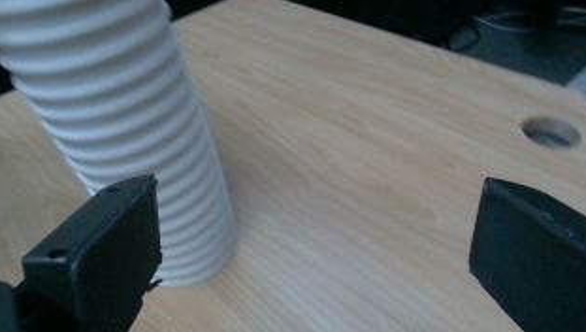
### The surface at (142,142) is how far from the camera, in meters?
The surface at (142,142) sits about 0.221 m away.

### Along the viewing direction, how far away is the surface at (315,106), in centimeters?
Roughly 46.5 cm.

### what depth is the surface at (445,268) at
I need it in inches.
It's roughly 11.8 in from the lens.

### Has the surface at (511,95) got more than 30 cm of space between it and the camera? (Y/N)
Y

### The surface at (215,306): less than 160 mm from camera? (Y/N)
N

